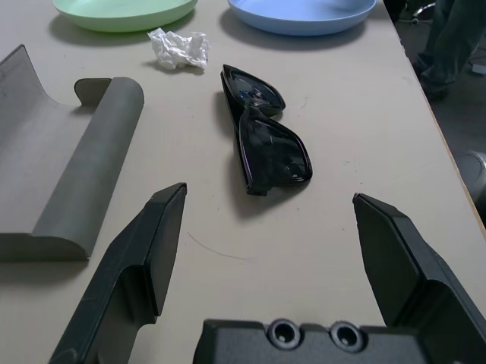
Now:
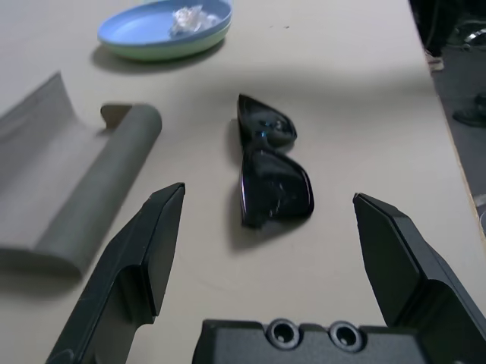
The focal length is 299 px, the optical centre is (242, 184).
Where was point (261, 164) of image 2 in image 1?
[258, 133]
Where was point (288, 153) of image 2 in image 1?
[280, 122]
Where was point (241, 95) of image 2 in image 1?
[225, 67]
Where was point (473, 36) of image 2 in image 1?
[420, 10]
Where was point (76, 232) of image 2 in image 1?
[77, 212]
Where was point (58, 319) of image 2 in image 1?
[69, 303]
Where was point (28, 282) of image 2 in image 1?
[26, 270]
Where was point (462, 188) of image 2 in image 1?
[441, 148]
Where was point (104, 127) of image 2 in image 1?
[79, 104]
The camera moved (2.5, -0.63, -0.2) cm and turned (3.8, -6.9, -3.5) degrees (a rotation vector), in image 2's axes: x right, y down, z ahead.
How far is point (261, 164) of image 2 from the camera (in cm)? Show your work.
In image 1: (258, 133)
Lens distortion: small
With the camera's turn undone = (258, 133) rotated by (-3.8, 6.9, 3.5) degrees = (297, 155)
Shift in x = 297 − 261 = 36 px
Pixels from centre = 297 − 242 = 55 px
Depth = (focal length × move right − pixels from centre × move ahead) / shift = (299 × 2.5 − 55 × (-0.2)) / 36 = (747.5 − (-11)) / 36 = 758.5 / 36 = 21.1 cm
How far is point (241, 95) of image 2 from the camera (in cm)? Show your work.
In image 1: (225, 67)
Lens distortion: small
With the camera's turn undone = (225, 67) rotated by (-3.8, 6.9, 3.5) degrees = (267, 89)
Shift in x = 267 − 241 = 26 px
Pixels from centre = 267 − 242 = 25 px
Depth = (focal length × move right − pixels from centre × move ahead) / shift = (299 × 2.5 − 25 × (-0.2)) / 26 = (747.5 − (-5)) / 26 = 752.5 / 26 = 28.9 cm
